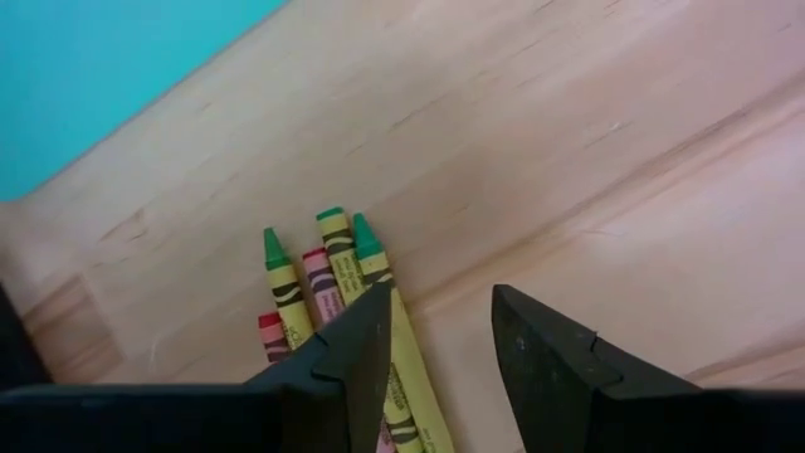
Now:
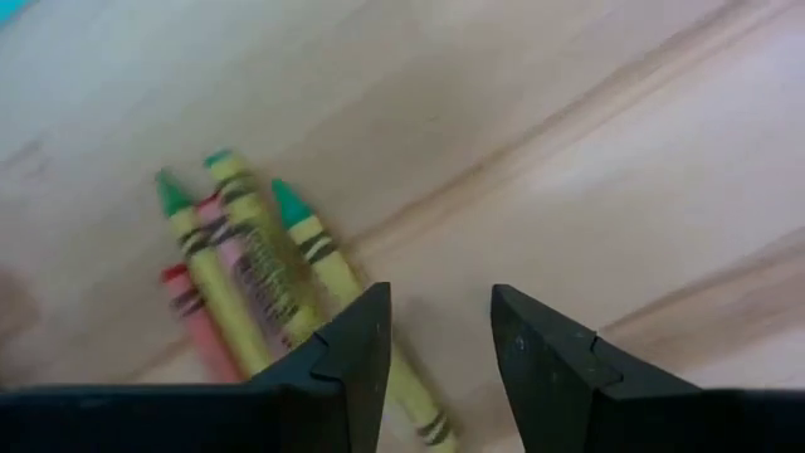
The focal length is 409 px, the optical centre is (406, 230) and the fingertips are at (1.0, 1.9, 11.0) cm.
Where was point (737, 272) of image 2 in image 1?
[771, 351]
